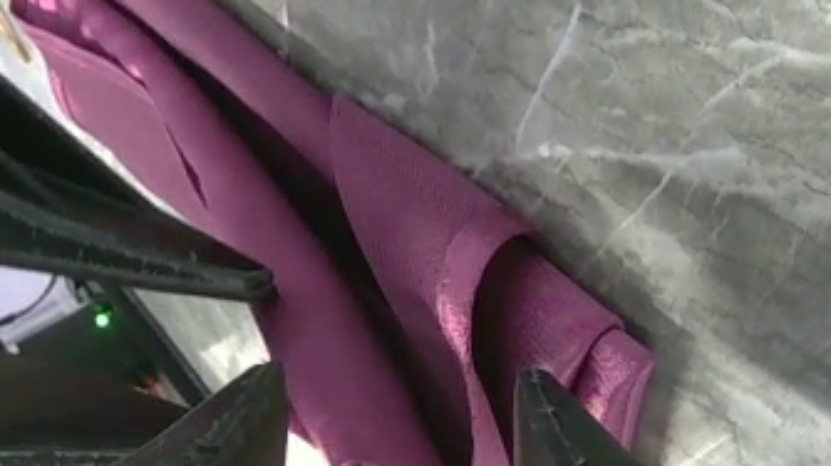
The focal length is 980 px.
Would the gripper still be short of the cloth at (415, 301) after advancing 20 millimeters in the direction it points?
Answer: Yes
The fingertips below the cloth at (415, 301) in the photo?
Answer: Yes
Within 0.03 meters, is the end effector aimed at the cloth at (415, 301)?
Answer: Yes
